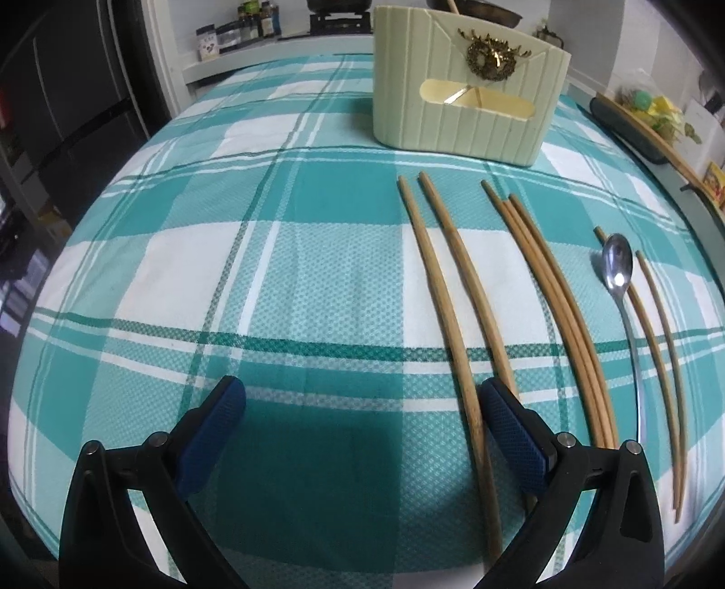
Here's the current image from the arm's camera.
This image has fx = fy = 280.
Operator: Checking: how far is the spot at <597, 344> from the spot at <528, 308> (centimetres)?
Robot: Straight line: 5.4cm.
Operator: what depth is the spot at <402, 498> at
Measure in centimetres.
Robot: Approximately 8.6cm.
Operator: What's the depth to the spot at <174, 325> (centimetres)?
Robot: 12.4cm from the camera.
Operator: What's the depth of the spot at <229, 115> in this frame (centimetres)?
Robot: It's 27.5cm away.
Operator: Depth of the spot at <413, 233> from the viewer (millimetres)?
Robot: Approximately 154mm.
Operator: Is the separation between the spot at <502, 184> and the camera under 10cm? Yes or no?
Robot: No.
